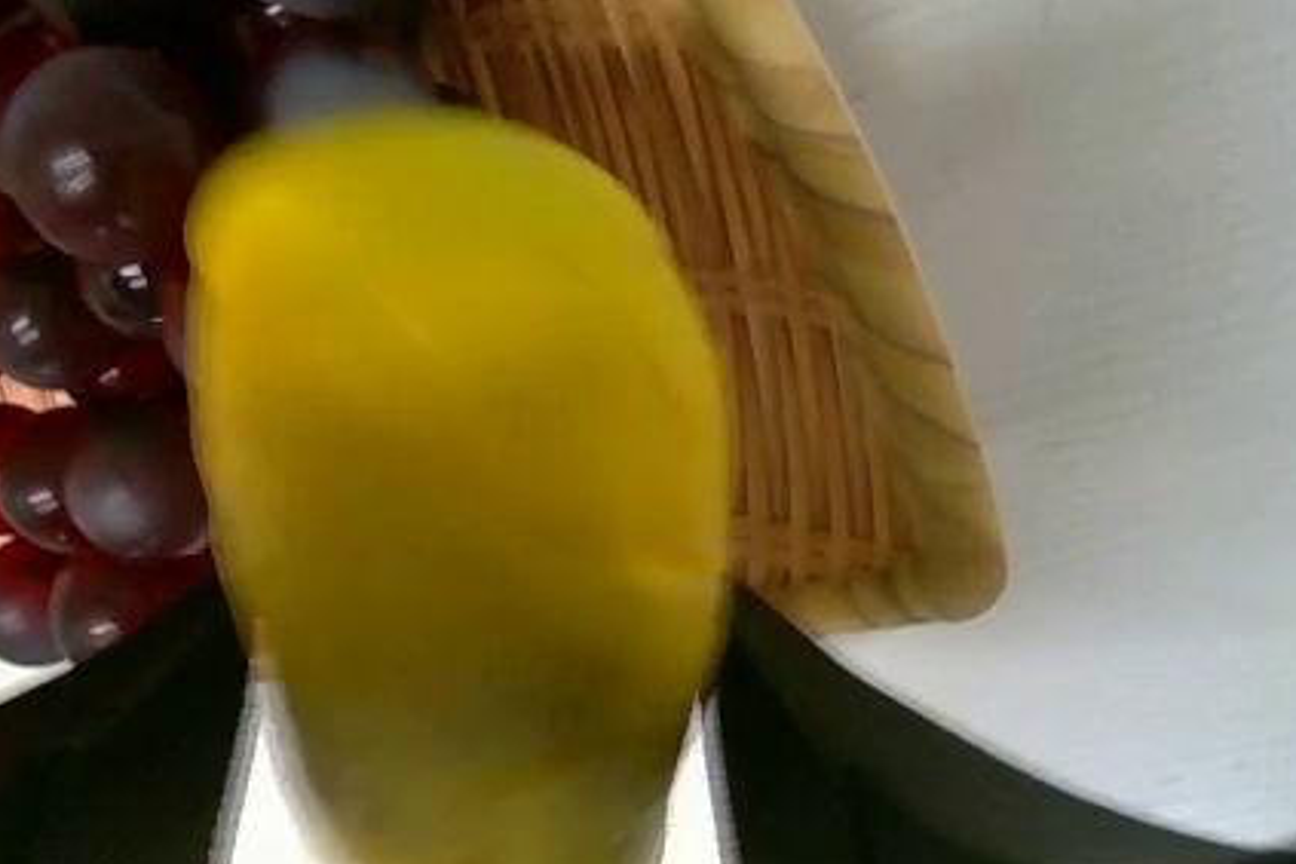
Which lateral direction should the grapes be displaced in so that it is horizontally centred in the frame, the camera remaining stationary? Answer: Right.
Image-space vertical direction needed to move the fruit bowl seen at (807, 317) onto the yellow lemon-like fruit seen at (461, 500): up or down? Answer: Down.
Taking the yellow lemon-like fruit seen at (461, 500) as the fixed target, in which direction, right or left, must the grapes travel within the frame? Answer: Right.
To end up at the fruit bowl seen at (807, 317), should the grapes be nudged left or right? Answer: Right.
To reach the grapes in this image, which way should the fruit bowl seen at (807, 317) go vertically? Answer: Up.
